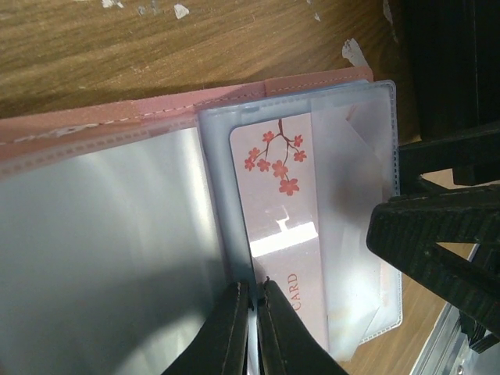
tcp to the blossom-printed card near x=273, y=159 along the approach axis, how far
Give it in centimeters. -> 1.2 centimeters
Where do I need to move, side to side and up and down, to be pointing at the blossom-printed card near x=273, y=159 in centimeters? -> right by 0.6 centimeters and up by 4.2 centimeters
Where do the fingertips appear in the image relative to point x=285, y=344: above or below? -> above
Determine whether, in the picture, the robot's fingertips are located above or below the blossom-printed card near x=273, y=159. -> below
